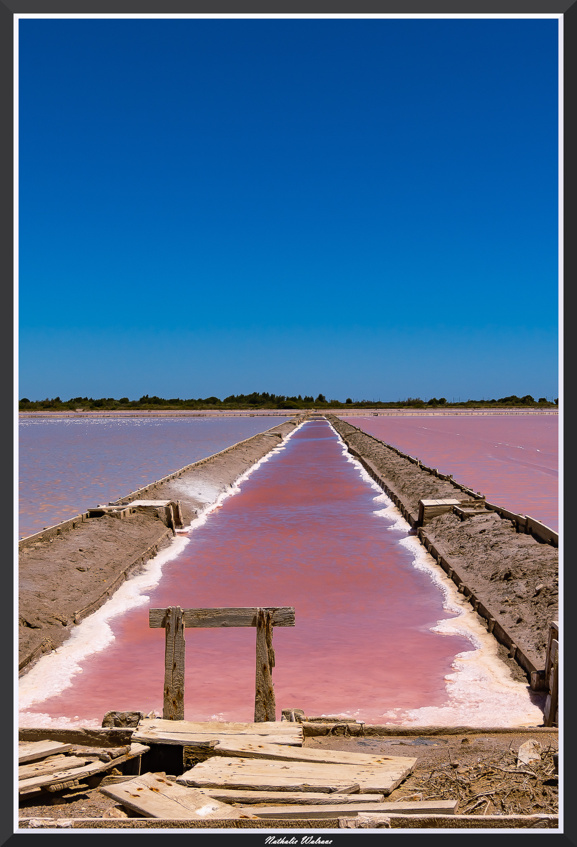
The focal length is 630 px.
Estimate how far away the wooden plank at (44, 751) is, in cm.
432.4
